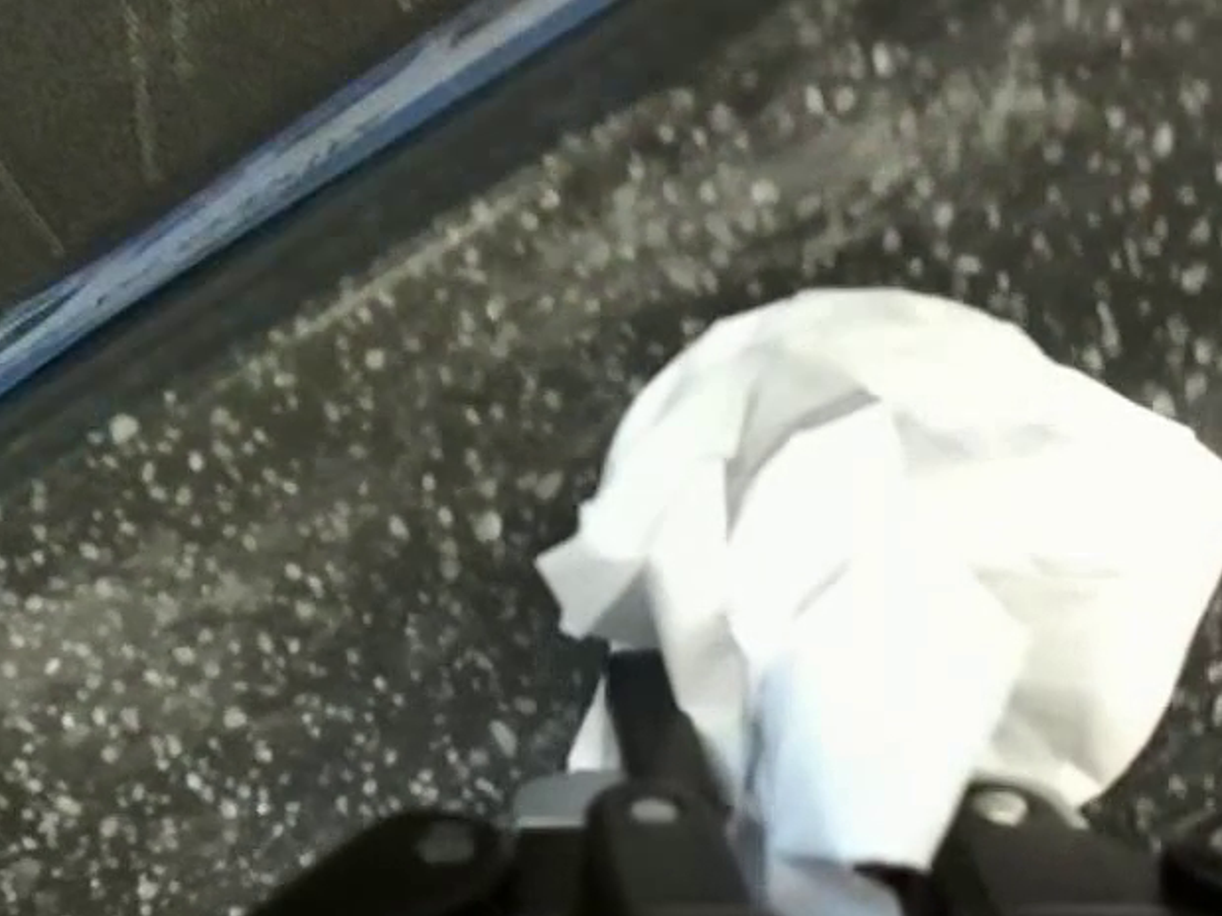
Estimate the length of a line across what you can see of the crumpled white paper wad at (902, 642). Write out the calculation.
Actual size ~ 6.1 cm
Edge pixels: (616, 428), (1103, 793)
Size in the image = sqrt((1103 - 616)**2 + (793 - 428)**2) = 609 px
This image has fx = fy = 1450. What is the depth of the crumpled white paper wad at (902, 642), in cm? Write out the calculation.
Depth = focal length * actual size / size in the image = 1450 * 6.1 / 609 = 14.5 cm
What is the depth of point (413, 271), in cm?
15.6
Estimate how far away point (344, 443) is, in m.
0.165
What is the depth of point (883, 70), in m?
0.142
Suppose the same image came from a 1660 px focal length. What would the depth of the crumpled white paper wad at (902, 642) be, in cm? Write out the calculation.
Depth = focal length * actual size / size in the image = 1660 * 6.1 / 609 = 16.6 cm
